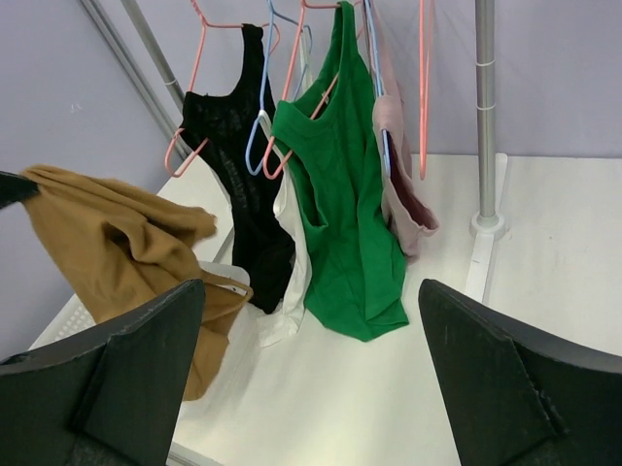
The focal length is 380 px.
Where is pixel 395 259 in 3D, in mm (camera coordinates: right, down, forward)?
(133, 37, 634)

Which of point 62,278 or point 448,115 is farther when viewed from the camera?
point 62,278

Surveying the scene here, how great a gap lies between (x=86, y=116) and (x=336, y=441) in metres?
0.884

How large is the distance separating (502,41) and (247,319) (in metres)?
0.652

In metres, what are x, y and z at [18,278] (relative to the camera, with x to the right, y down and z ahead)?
(-0.632, 0.088, 0.803)

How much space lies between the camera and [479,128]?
53.0cm

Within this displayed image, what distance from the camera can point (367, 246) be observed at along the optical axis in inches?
24.82

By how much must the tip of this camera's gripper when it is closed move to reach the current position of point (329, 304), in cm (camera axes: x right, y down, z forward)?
(2.7, 9.4, 49.6)

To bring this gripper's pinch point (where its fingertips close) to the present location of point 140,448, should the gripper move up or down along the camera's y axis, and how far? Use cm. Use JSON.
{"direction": "down", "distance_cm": 3.4}

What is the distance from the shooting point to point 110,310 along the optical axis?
0.391 m

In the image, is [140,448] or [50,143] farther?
[50,143]

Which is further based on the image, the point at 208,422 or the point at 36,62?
the point at 36,62

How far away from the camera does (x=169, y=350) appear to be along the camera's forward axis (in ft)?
0.375

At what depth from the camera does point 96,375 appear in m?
0.076

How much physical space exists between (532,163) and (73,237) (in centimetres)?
79.0

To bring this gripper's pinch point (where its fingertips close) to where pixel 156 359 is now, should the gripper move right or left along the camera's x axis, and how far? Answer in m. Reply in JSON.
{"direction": "left", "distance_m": 0.042}

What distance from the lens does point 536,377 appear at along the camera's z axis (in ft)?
0.236

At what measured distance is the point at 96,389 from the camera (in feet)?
0.251

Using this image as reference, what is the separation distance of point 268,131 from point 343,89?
7.52 inches

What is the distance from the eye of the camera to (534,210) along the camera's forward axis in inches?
26.87

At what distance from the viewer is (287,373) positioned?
60.7 cm

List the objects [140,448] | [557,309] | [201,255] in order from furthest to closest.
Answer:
[201,255], [557,309], [140,448]

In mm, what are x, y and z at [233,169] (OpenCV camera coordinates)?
(-128, -107, 600)

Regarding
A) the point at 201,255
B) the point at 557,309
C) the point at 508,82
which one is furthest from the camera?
the point at 201,255

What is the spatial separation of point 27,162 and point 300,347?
69.1cm

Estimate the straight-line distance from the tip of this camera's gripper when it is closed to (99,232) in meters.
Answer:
0.294

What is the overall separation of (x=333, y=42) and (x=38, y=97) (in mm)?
651
